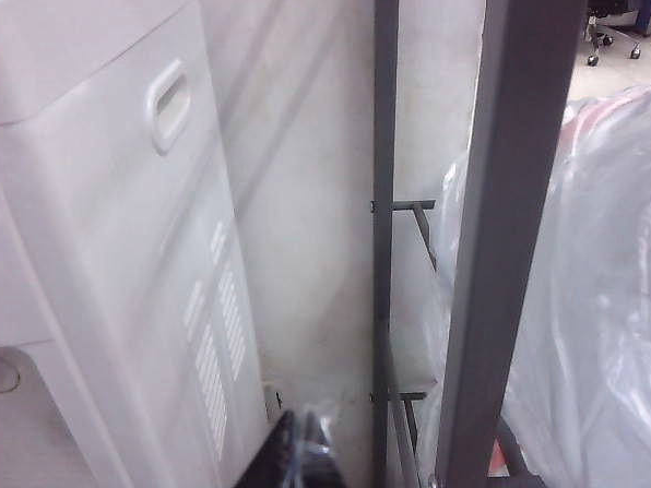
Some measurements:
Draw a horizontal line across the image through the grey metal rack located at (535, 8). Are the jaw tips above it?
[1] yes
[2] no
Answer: 2
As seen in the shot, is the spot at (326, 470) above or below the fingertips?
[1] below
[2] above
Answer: 1
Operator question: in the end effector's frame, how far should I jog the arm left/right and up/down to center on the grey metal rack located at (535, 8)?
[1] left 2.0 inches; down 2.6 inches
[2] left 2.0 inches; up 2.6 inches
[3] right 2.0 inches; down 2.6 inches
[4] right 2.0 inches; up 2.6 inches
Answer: 4
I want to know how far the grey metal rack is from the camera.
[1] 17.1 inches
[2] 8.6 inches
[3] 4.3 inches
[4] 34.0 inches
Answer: 3
